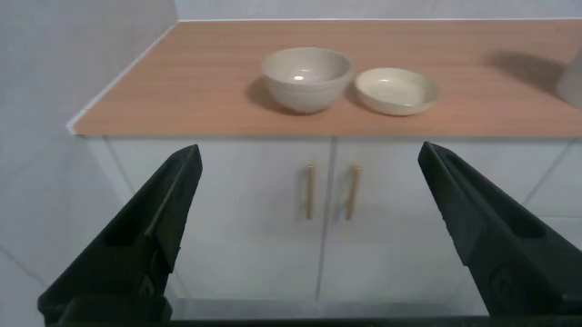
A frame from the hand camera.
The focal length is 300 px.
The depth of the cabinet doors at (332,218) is 25.5 inches.
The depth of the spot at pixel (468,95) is 21.2 inches.
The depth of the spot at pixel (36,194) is 16.5 inches.
